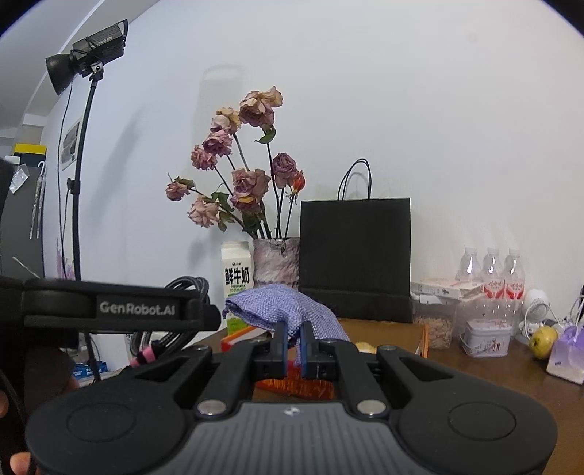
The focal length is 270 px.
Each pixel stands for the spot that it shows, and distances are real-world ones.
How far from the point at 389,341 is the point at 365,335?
5.3 centimetres

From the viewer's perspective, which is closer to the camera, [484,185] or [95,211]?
[484,185]

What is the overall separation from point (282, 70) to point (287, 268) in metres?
0.627

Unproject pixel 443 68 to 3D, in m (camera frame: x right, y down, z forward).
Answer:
(0.415, -0.537, 0.516)

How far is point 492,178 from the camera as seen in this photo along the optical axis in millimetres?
517

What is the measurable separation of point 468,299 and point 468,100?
0.517 metres

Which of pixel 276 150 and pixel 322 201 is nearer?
pixel 322 201

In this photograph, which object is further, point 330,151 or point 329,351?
point 330,151

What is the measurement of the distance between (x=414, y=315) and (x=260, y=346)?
1.750 feet

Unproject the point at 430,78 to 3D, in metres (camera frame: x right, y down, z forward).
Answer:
(0.374, -0.501, 0.538)

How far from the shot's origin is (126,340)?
1.150 metres

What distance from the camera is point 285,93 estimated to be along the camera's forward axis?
0.708 m

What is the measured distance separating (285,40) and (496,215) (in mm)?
839

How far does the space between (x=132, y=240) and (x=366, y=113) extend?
3.415 ft

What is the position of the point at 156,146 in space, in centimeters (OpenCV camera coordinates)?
(-56.5, -48.2, 94.2)

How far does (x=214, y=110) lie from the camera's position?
0.814 metres

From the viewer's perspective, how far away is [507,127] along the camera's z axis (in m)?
0.473

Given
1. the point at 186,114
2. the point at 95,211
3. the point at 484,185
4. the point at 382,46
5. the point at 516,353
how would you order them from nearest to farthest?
the point at 516,353 → the point at 484,185 → the point at 382,46 → the point at 186,114 → the point at 95,211

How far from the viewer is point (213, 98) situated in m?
0.813

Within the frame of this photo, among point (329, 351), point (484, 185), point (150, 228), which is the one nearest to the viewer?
point (329, 351)

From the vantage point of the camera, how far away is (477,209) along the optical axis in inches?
21.45

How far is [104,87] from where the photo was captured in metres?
1.145

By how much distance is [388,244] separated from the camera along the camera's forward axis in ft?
1.754
